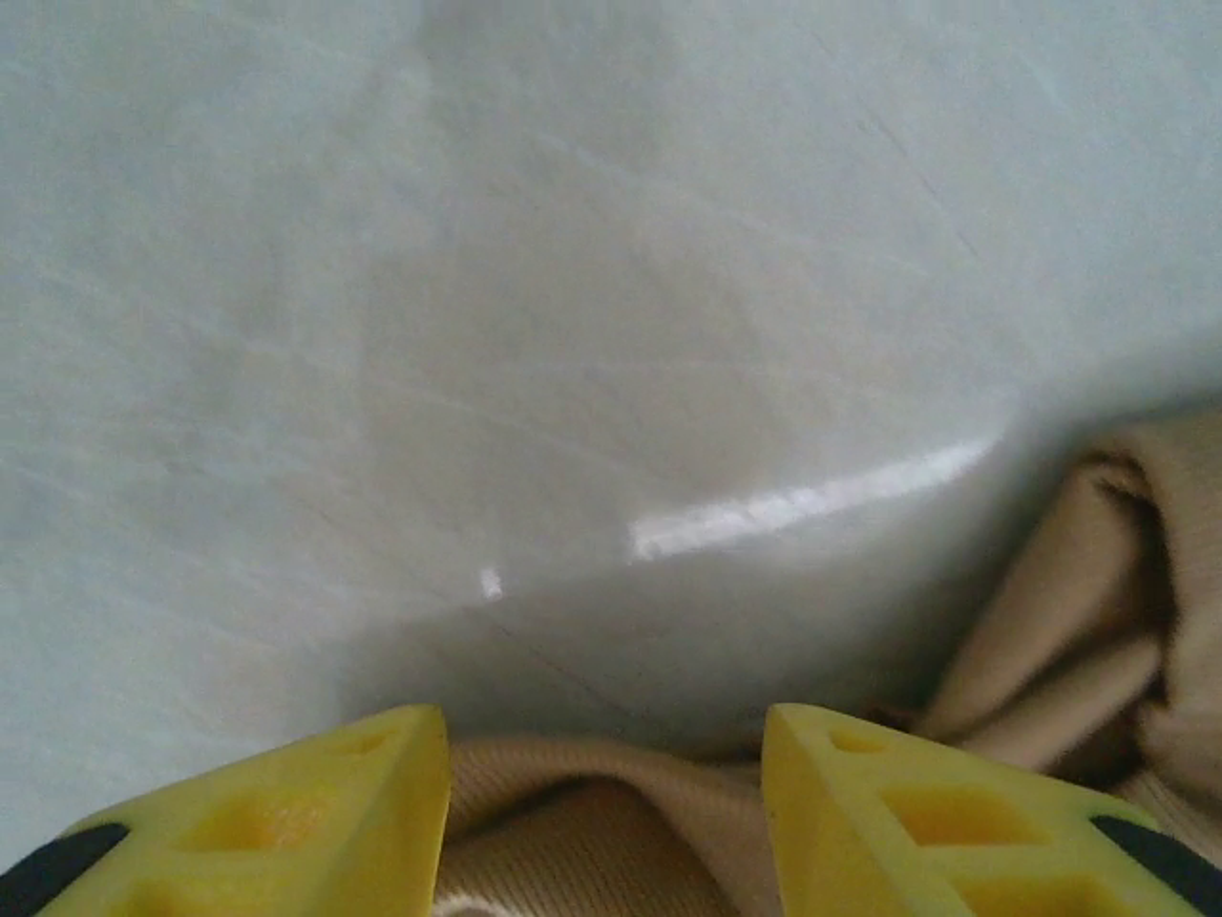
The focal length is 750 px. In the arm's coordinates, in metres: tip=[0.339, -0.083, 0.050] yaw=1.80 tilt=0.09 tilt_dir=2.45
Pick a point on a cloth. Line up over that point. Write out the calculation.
Cloth: pixel (1083, 679)
Where the gripper would land: (590, 599)
Offset right in the picture ≈ 0.073 m
Offset up in the picture ≈ -0.007 m
Picture right, in the arm's axes = (cos(yaw), sin(yaw)) = (cos(1.80), sin(1.80)) = (-0.227, 0.974)
Picture up, in the arm's axes = (-sin(yaw), cos(yaw)) = (-0.974, -0.227)
Move = offset right * picture right + offset up * picture up = 0.073 * (-0.227, 0.974) + (-0.007) * (-0.974, -0.227) = (-0.010, 0.073) m
Target = tip + move = (0.339, -0.083) + (-0.010, 0.073) = (0.329, -0.010) m
Length of the move = sqrt((-0.010)^2 + 0.073^2) = 0.074 m
Lined up before moving (within 0.02 m)? 0.074 >= 0.02, so no
